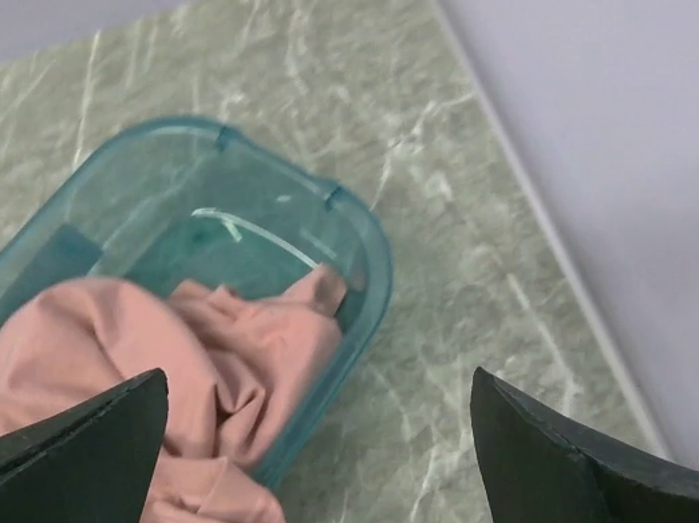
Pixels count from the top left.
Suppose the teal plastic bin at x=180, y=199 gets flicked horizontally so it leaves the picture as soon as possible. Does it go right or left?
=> left
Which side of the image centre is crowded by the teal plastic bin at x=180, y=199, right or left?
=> left
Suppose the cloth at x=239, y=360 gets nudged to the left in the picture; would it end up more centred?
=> no
